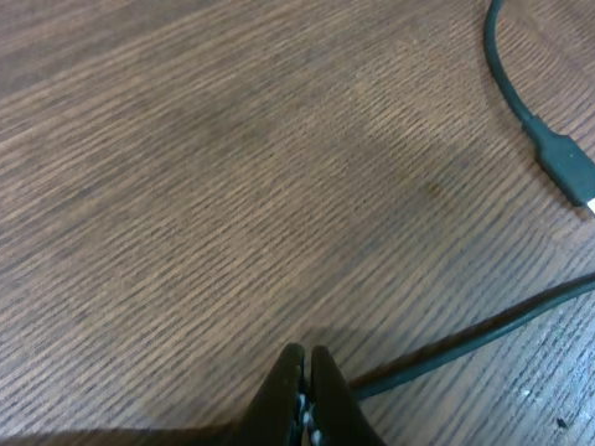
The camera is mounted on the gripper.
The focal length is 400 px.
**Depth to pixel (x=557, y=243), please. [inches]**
Roughly 4.7 inches from the viewpoint.

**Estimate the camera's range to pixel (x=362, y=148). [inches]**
4.7 inches, roughly.

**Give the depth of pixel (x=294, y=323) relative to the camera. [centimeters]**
It's roughly 9.9 centimeters from the lens.

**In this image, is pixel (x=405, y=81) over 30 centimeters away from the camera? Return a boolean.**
False

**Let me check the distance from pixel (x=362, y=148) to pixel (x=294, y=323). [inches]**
Roughly 2.2 inches in a straight line.

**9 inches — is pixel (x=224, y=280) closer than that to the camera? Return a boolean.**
True

